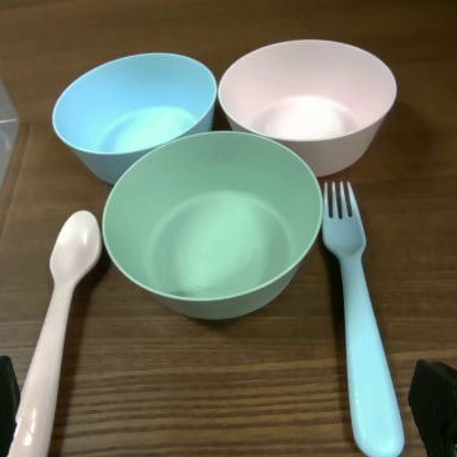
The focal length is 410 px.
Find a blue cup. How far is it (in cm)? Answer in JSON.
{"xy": [136, 103], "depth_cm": 35.1}
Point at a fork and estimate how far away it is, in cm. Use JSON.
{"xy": [373, 401], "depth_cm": 19.0}
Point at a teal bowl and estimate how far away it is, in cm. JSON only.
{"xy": [212, 217], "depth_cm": 27.9}
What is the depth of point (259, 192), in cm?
27.3
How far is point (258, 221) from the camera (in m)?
0.272
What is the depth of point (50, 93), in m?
0.400
